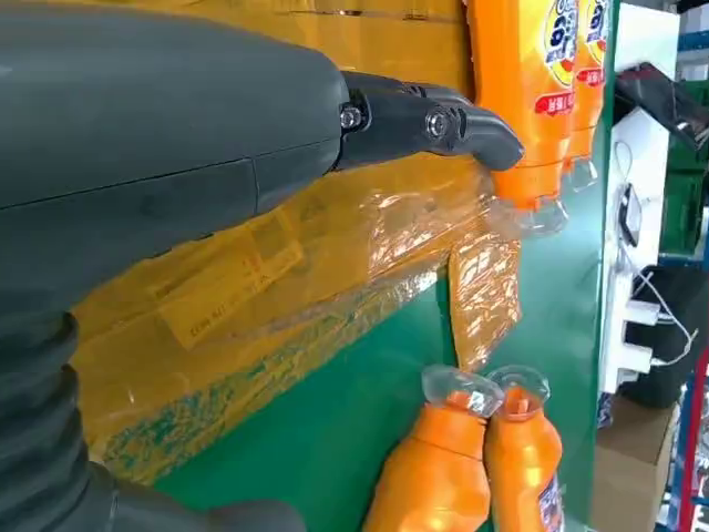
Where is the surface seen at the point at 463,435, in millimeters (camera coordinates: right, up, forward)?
(82, -126, 348)

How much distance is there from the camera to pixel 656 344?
0.816 meters

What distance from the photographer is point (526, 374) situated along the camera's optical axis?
0.467 metres

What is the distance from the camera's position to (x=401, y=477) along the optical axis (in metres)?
0.339

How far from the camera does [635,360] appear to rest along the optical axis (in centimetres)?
81.7

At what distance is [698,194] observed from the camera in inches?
85.48

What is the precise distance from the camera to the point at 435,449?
1.126 ft

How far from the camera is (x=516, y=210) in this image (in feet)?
1.223

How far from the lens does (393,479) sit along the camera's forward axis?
34.1 centimetres

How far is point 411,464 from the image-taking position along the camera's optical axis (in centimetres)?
34.0

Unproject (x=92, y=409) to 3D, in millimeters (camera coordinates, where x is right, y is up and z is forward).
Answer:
(-102, -56, 195)
